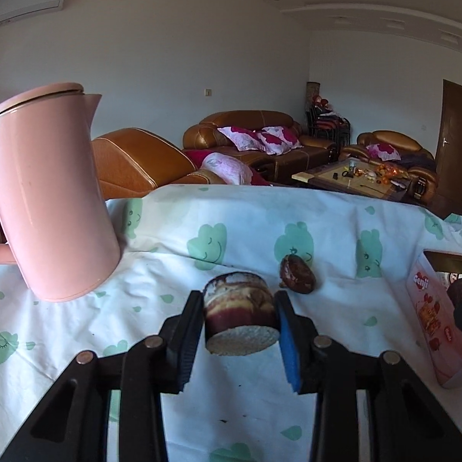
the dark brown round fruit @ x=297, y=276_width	4.2 centimeters.
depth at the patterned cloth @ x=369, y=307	19.4 centimeters.
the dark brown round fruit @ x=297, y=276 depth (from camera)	21.2 centimeters.
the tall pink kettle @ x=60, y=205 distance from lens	17.5 centimeters.
